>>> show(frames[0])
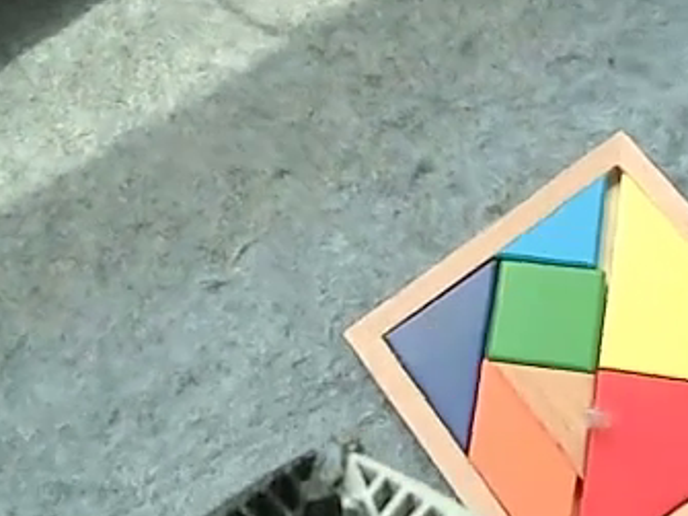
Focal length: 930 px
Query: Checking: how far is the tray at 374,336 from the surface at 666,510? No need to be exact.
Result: About 11 cm, straight-line.
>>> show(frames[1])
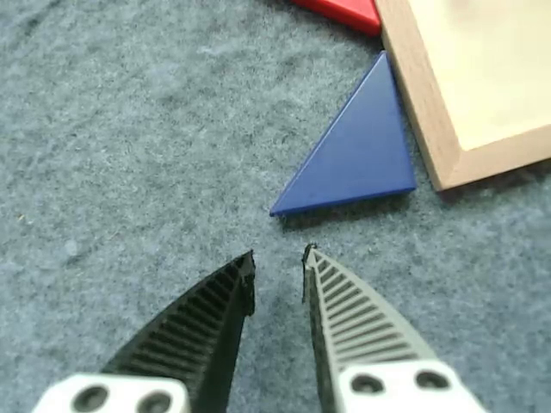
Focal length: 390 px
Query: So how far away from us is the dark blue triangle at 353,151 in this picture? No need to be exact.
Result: Around 13 cm.
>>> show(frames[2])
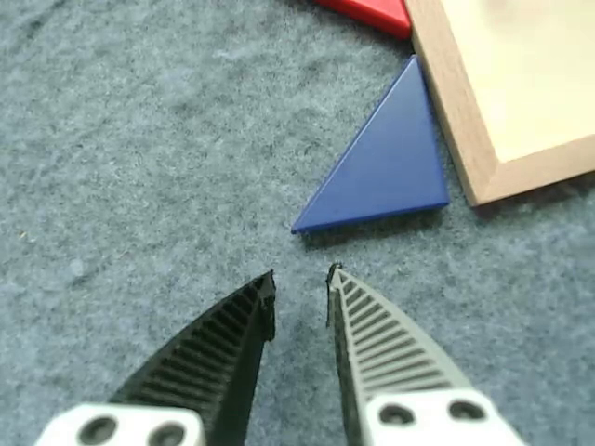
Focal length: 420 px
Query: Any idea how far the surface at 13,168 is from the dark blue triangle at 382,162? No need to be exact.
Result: 13 cm or so.
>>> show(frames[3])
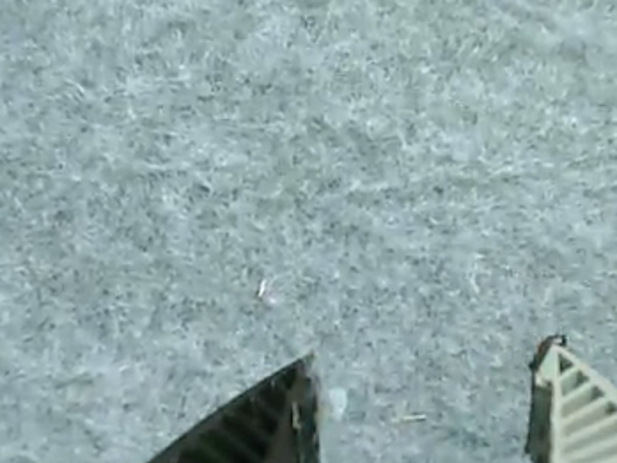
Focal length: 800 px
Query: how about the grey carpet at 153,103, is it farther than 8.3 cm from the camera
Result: yes
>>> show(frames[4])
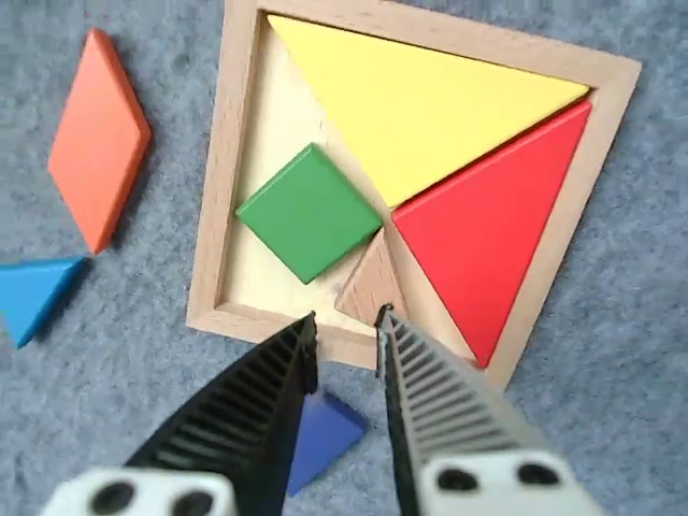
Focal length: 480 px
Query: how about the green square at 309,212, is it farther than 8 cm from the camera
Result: yes
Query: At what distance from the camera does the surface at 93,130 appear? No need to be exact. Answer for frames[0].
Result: I'd estimate 38 cm.
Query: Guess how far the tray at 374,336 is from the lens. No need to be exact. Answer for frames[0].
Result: The tray at 374,336 sits about 32 cm away.
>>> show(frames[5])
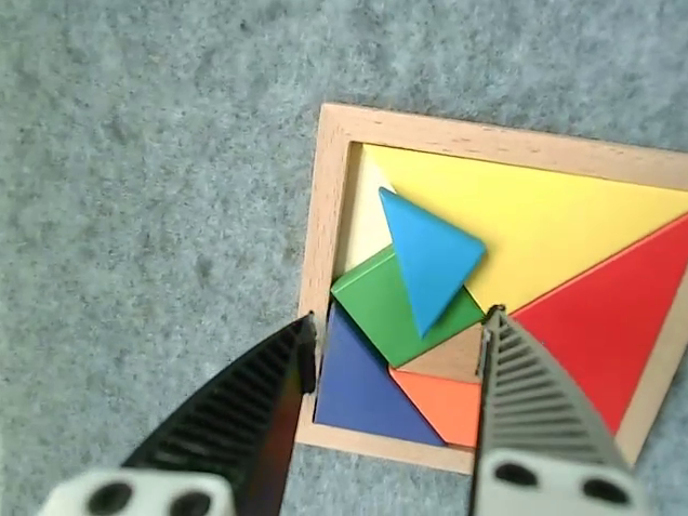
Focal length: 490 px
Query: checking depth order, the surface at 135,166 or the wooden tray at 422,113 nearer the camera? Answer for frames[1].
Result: The wooden tray at 422,113 is closest.
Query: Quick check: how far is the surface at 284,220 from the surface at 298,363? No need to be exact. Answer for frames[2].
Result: Roughly 5 cm in a straight line.
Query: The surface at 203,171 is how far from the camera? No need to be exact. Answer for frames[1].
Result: 14 cm, roughly.
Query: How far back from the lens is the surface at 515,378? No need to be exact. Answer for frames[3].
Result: Roughly 15 cm.
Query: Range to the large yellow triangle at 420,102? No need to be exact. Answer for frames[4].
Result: About 15 cm from the camera.
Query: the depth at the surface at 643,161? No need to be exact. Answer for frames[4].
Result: About 16 cm from the camera.
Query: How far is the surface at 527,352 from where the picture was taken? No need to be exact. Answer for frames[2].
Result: Looks like 12 cm.
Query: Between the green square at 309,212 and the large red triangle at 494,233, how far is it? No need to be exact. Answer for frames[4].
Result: 6 cm
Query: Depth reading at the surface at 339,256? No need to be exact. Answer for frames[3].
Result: I'd say 15 cm.
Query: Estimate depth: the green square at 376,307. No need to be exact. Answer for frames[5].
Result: It's about 16 cm away.
